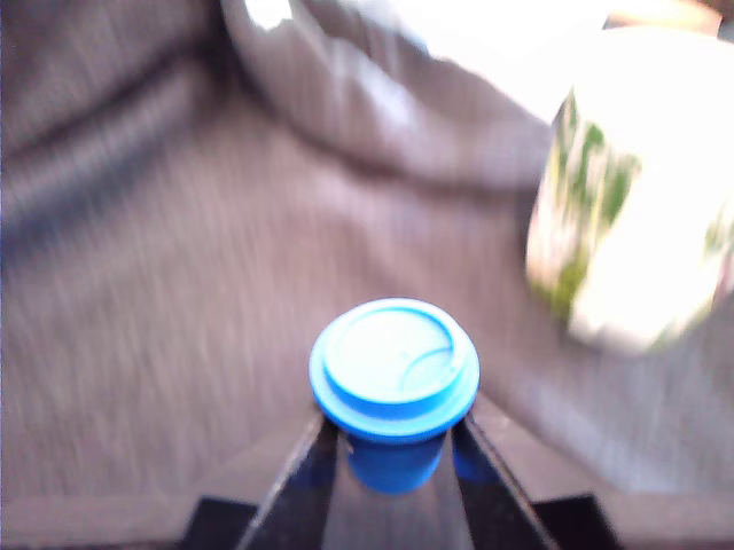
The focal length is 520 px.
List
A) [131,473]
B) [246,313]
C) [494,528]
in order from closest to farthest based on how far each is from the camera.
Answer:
1. [494,528]
2. [131,473]
3. [246,313]

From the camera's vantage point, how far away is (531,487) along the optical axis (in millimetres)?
79

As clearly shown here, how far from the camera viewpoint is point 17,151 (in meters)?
0.243

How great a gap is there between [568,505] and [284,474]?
1.76 inches

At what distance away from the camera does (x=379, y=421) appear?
0.097 metres

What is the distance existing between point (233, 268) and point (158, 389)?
0.251 feet

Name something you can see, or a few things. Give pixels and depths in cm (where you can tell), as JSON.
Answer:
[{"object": "green coffee cup", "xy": [633, 195]}, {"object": "blue coffee capsule", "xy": [396, 371], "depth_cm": 10.3}]

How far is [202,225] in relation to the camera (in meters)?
0.267

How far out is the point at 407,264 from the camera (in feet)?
0.879

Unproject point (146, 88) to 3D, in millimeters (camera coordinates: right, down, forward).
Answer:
(-117, -96, 272)

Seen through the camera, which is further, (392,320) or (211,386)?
(211,386)

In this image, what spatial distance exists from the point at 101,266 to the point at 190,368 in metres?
0.072

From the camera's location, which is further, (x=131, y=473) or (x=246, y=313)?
(x=246, y=313)

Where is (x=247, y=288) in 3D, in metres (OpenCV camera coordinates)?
(-0.059, 0.007, 0.247)

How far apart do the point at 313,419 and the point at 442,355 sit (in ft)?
0.096

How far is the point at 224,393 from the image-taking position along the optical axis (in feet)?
0.651

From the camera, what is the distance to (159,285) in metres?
0.237

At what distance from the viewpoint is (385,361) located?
0.105 metres
